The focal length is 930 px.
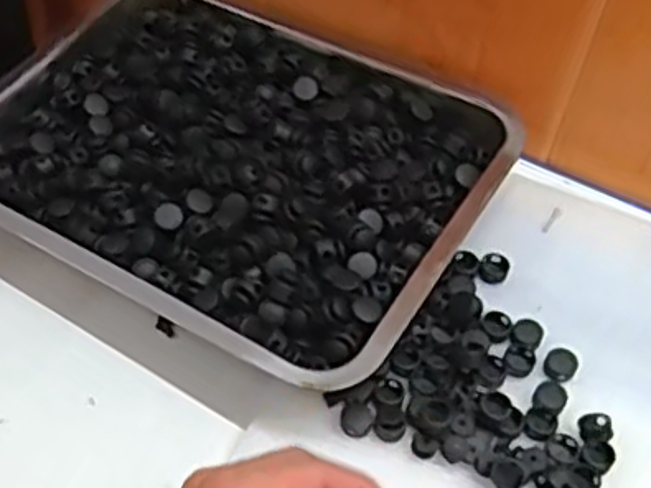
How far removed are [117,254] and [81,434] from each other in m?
0.103

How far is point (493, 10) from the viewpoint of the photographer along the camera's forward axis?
584 millimetres

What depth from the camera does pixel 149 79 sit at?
605mm

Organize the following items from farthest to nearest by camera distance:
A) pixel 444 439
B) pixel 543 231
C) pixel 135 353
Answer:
1. pixel 543 231
2. pixel 135 353
3. pixel 444 439

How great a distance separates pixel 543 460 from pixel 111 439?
22.7 cm

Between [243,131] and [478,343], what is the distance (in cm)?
19.3

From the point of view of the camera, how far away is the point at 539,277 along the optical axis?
56.8cm

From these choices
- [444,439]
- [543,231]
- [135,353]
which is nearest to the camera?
[444,439]

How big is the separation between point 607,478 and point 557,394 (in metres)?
0.050

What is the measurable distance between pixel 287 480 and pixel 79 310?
19.8 centimetres

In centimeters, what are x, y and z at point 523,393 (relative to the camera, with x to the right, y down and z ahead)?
(10.6, 8.1, 51.4)

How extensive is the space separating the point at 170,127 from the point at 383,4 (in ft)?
0.537

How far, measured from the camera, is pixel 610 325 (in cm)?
55.3

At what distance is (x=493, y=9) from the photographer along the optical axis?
58.3cm

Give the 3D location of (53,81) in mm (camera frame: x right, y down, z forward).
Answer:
(-184, -110, 613)

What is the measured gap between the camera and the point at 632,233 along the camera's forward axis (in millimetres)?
601

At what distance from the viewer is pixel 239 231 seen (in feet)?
1.706

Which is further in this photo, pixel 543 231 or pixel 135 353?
pixel 543 231

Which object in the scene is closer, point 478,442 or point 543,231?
point 478,442

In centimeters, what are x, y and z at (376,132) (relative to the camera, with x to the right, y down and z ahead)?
(3.1, -7.0, 58.7)

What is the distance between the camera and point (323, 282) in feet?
1.686

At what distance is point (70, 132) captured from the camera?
0.572 m
